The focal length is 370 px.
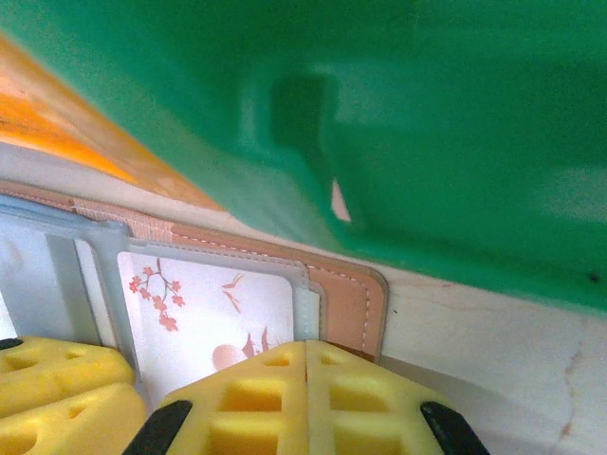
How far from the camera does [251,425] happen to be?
5.9 cm

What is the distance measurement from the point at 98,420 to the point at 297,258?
0.222 feet

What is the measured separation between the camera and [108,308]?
0.374ft

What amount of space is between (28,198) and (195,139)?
0.080 meters

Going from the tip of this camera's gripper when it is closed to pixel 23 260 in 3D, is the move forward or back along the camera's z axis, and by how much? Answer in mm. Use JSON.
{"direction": "forward", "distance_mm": 28}

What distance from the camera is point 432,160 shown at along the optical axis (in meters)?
0.064

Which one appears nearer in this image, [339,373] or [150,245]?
[339,373]

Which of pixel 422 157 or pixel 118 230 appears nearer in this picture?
pixel 422 157

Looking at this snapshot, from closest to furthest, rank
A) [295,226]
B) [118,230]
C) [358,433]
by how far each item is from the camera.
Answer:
[358,433] → [295,226] → [118,230]

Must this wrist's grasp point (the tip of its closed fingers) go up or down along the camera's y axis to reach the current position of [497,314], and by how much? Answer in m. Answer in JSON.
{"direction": "up", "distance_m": 0.017}

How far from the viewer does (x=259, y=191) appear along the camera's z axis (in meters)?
0.081

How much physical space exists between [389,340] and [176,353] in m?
0.063

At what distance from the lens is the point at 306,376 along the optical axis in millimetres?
73

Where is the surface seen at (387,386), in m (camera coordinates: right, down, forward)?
(0.016, 0.030, 0.069)

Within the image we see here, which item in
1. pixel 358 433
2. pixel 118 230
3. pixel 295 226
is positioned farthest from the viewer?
pixel 118 230

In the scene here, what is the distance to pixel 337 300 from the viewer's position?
0.270 ft

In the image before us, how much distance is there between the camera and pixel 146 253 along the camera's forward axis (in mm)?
101

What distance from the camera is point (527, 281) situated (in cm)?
6.5

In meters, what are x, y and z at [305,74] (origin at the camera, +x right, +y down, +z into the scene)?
(0.001, -0.028, 0.068)

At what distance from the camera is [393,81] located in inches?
2.44

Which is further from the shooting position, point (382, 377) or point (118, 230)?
point (118, 230)

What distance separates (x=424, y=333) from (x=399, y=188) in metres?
0.032

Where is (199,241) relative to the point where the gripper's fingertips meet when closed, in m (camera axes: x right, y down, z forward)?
(-0.028, -0.030, 0.002)

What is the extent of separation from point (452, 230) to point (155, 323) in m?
0.086

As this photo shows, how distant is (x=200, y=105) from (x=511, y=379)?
0.278 ft

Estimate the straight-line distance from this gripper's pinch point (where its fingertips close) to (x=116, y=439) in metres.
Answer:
0.056

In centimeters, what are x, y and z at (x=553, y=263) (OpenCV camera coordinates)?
(4.2, 0.6, 6.2)
